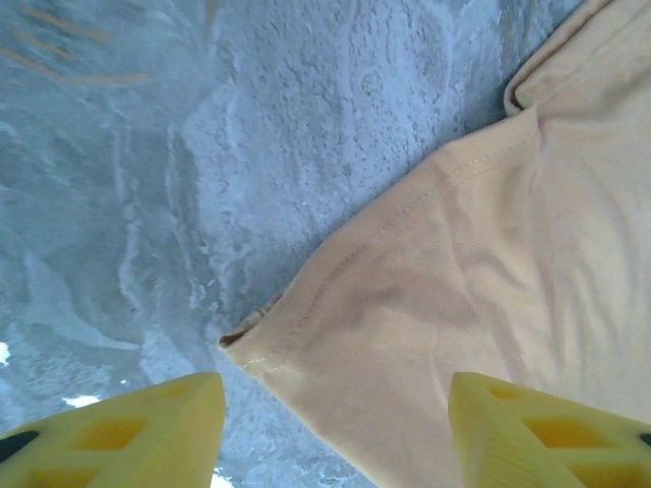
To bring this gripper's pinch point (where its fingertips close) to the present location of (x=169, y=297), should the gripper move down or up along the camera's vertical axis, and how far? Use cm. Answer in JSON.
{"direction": "up", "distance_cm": 1.9}

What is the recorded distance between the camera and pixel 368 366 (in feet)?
0.498

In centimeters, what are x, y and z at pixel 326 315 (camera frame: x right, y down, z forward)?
(-0.2, 2.4, 13.7)

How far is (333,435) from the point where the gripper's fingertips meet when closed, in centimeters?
6.7

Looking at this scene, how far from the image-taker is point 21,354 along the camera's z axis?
10.4 centimetres

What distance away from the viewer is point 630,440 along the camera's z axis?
0.061 m

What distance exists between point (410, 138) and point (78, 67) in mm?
103

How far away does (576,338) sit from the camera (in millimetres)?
209

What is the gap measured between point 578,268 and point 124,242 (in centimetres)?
20.4

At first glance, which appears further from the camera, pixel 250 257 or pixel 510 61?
pixel 510 61

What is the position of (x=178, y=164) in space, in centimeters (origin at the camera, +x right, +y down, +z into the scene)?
(-4.3, -2.3, 11.3)

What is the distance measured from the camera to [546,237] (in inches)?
7.32

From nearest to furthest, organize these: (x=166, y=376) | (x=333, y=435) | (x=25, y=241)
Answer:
(x=25, y=241), (x=166, y=376), (x=333, y=435)

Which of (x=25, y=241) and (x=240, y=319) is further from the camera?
(x=240, y=319)

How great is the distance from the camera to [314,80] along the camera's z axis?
126 mm

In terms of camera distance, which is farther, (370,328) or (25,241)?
(370,328)

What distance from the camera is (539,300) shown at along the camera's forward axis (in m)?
0.191

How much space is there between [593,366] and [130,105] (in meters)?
0.253

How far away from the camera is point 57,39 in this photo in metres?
0.097

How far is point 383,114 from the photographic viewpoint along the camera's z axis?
139mm

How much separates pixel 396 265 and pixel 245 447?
83mm

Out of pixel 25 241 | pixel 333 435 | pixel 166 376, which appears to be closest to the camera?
pixel 25 241

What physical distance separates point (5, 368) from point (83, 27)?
9.0 cm

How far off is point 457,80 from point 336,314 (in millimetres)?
98

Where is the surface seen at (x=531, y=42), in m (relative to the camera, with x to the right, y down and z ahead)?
(0.083, -0.083, 0.163)

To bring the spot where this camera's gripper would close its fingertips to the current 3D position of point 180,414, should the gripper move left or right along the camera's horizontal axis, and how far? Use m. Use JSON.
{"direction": "left", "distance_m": 0.028}

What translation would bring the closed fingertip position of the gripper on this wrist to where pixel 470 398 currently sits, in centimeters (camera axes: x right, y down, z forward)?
(2.7, -0.4, -1.3)
